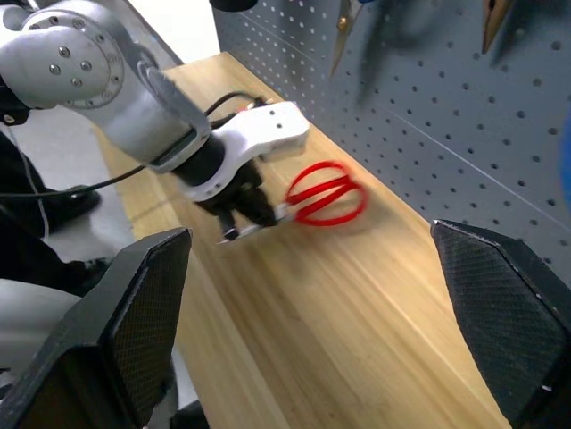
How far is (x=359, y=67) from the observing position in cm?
37.4

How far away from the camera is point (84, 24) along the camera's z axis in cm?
20.2

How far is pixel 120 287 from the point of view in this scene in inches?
2.64

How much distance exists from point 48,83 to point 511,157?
326 millimetres

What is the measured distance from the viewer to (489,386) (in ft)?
0.255

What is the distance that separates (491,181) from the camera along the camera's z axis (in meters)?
0.293

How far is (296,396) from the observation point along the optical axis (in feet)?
0.942

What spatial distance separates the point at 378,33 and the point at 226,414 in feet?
1.185

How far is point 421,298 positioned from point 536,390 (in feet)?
0.929

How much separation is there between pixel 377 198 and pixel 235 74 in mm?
383

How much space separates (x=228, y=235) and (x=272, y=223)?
0.159 ft

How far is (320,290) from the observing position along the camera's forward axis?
347 mm

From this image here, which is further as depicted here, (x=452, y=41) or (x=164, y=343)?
(x=452, y=41)

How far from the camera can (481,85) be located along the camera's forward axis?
260 millimetres

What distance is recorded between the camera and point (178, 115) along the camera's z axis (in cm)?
24.9

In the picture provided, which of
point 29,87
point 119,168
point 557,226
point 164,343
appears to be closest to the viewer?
point 164,343

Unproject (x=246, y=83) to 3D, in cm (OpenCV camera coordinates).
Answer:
(-5.9, -23.0, 61.5)

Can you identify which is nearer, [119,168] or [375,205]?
[375,205]

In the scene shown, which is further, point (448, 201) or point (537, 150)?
point (448, 201)

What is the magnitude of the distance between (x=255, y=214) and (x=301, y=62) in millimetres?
247

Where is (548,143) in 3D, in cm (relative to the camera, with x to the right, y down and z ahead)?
(18.3, -4.9, 23.8)

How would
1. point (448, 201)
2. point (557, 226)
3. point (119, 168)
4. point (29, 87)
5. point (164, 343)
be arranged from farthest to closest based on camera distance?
1. point (119, 168)
2. point (448, 201)
3. point (557, 226)
4. point (29, 87)
5. point (164, 343)

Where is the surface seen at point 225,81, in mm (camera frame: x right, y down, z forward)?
(-98, -238, 627)
